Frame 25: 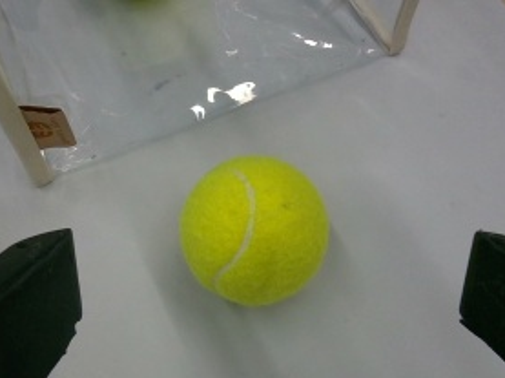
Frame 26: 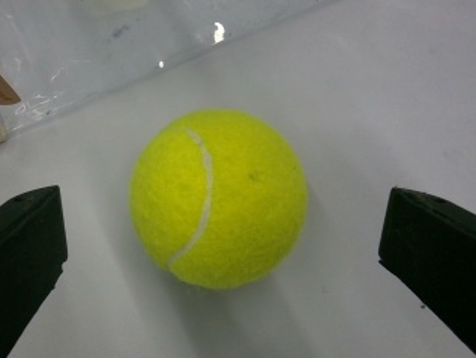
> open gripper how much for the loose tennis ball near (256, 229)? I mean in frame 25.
62 mm
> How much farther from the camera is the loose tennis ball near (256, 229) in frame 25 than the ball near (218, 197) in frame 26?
54 mm
